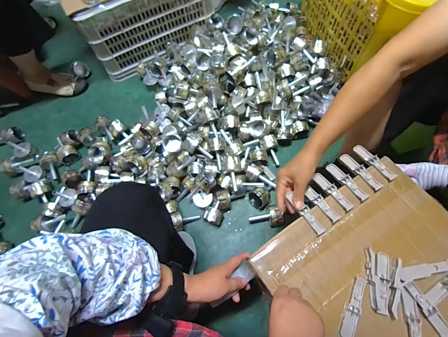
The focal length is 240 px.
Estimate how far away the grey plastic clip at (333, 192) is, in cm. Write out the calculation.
Opposite edges: (314, 174), (352, 209)
Actual span: about 10.7 cm
Apparent span = sqrt((352 - 314)^2 + (209 - 174)^2) = 52 px
Distance = focal length * actual span / apparent span = 240 * 10.7 / 52 = 49.4 cm
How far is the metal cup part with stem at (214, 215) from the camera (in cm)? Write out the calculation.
Opposite edges: (217, 200), (217, 226)
Actual span: about 8.5 cm
Apparent span = 226 - 200 = 26 px
Distance = focal length * actual span / apparent span = 240 * 8.5 / 26 = 78.5 cm
